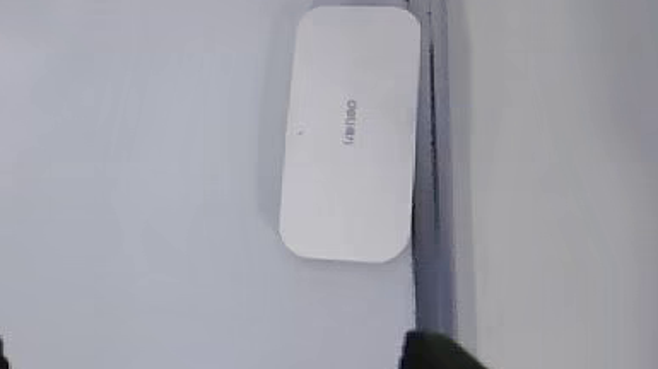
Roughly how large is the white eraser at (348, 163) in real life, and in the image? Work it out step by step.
Actual size: about 12.9 cm
Edges: (343, 259), (358, 7)
Size in the image = sqrt((358 - 343)^2 + (259 - 7)^2) = 252 px
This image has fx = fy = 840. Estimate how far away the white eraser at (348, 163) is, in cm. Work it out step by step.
Distance from the camera = focal length * actual size / size in the image = 840 * 12.9 / 252 = 43.0 cm
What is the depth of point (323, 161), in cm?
40.0
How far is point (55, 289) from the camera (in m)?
0.441
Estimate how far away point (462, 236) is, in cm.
41.8
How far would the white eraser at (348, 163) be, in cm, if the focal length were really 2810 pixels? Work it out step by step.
Distance from the camera = focal length * actual size / size in the image = 2810 * 12.9 / 252 = 143.8 cm
